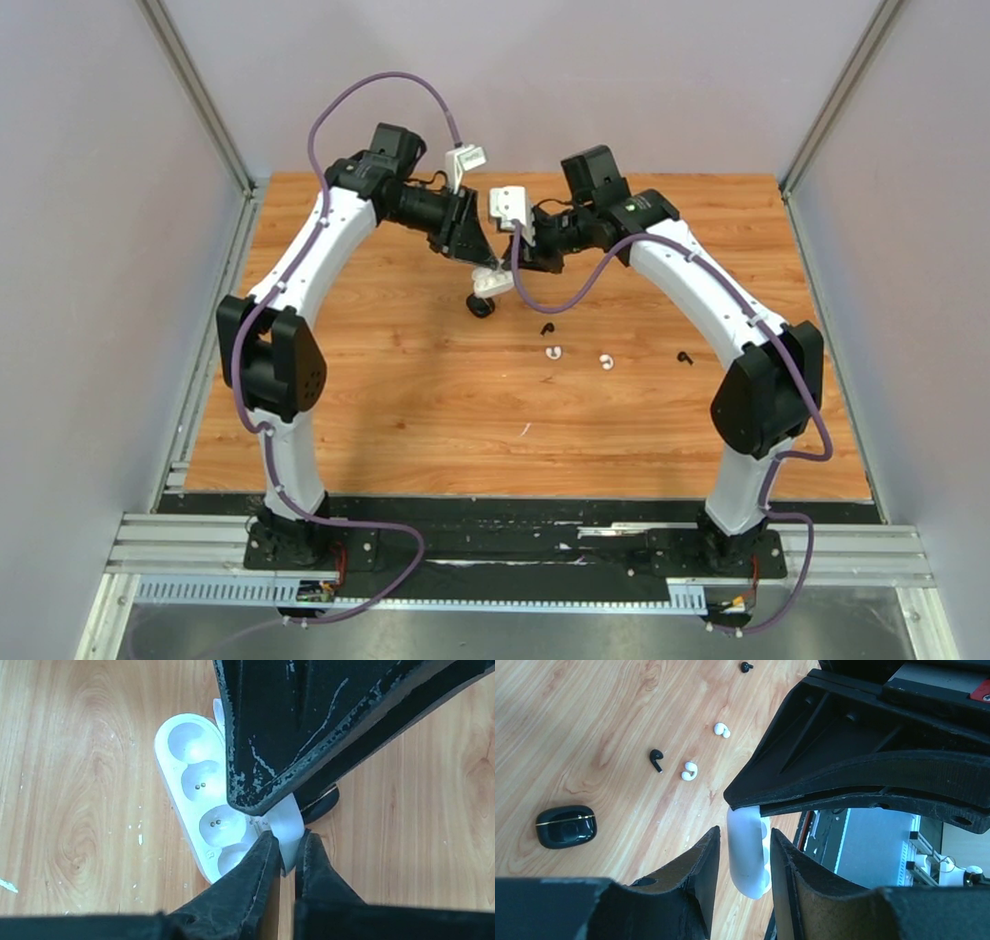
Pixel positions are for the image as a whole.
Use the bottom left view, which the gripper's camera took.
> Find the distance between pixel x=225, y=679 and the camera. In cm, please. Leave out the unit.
11.0
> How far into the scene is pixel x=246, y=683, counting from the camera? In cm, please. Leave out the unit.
10.7
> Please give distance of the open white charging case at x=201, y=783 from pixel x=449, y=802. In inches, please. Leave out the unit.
13.0
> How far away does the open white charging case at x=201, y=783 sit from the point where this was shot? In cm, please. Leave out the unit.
15.0
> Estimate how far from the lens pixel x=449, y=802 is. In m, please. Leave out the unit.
0.395
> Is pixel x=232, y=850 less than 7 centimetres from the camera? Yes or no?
no
